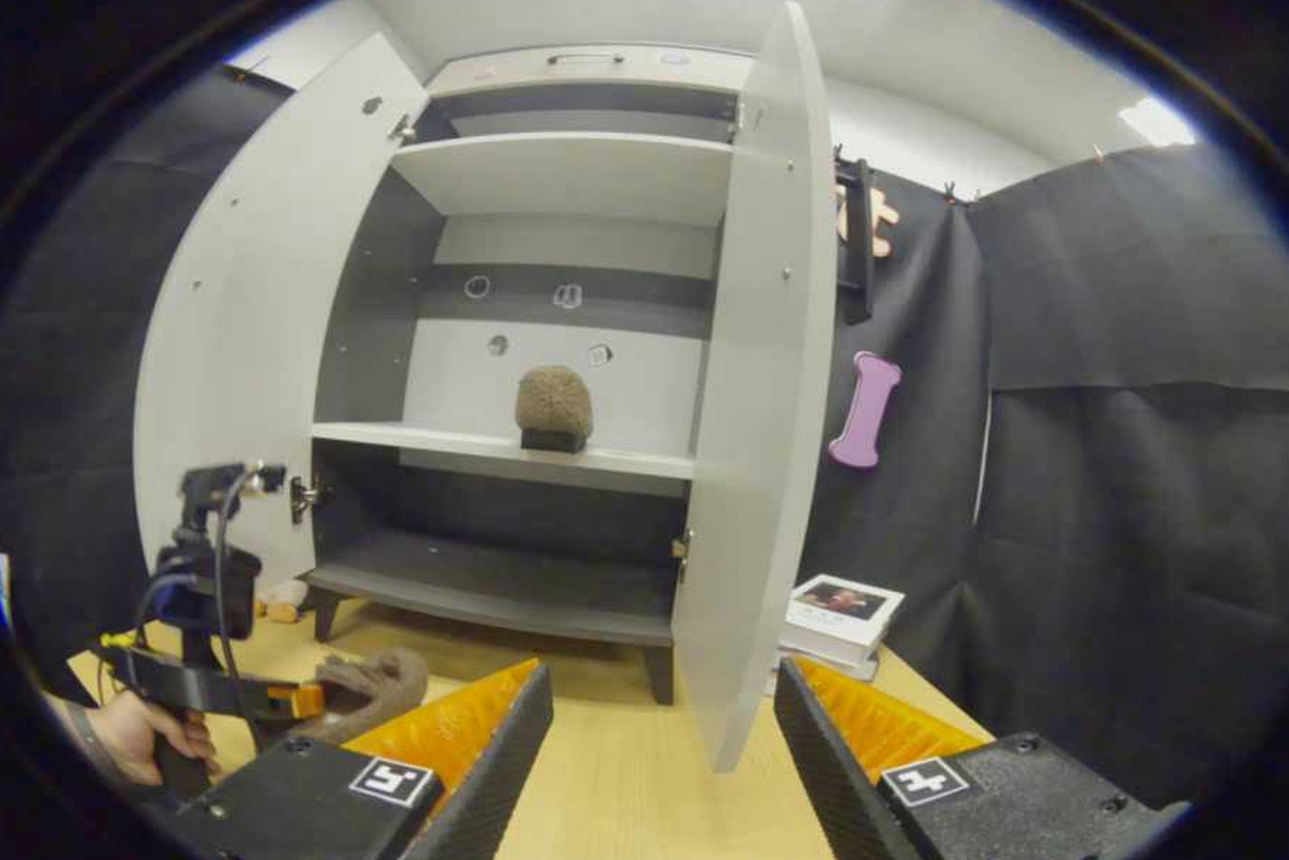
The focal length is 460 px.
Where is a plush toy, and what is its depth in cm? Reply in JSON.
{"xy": [552, 392], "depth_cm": 40.3}
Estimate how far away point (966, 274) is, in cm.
89.3
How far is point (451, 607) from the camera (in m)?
0.453
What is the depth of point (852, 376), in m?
0.969
